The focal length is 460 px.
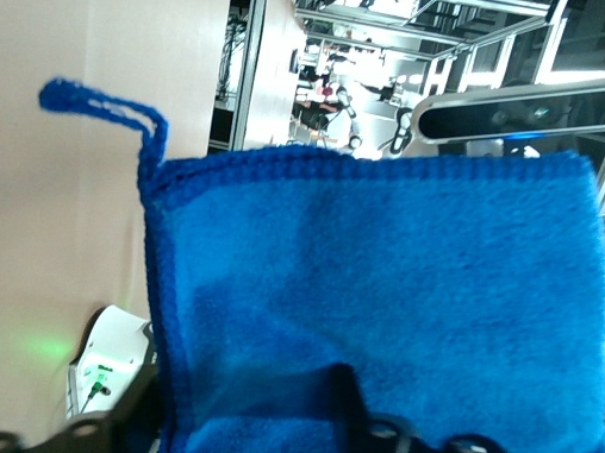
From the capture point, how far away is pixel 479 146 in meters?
0.299

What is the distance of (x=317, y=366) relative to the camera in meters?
0.145

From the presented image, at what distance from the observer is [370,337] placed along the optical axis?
0.474 feet

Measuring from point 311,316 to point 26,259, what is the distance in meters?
0.551

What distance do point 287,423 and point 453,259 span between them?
0.237 feet

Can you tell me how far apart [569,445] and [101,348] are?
0.773m

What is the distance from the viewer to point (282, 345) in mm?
143

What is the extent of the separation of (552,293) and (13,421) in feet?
2.306

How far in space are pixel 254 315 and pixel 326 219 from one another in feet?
0.122

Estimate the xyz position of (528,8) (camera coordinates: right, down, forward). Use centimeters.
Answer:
(68.7, -66.5, 144.6)

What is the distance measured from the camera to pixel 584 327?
0.486 feet

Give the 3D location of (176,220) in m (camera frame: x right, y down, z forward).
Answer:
(-0.036, -0.002, 0.130)

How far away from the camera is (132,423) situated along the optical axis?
12.4 cm

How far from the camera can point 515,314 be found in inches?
5.77

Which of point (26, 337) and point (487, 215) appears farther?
point (26, 337)

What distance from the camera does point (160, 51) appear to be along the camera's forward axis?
2.848 ft

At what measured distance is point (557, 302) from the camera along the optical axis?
14.8cm

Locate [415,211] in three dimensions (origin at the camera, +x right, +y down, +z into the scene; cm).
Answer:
(3.4, -0.5, 14.2)

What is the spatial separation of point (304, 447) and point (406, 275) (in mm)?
62

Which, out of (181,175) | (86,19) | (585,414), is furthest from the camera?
(86,19)

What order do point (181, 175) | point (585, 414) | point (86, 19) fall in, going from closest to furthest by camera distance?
point (181, 175) < point (585, 414) < point (86, 19)

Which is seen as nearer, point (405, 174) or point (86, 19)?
point (405, 174)
